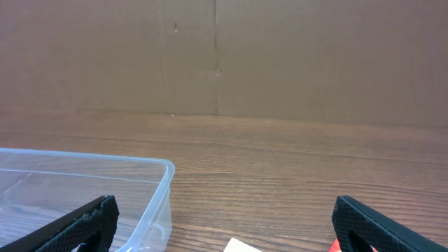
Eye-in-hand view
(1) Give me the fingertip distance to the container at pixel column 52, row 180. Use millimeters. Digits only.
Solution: 361
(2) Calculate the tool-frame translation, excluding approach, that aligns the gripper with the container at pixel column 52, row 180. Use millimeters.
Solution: left by 259, down by 148
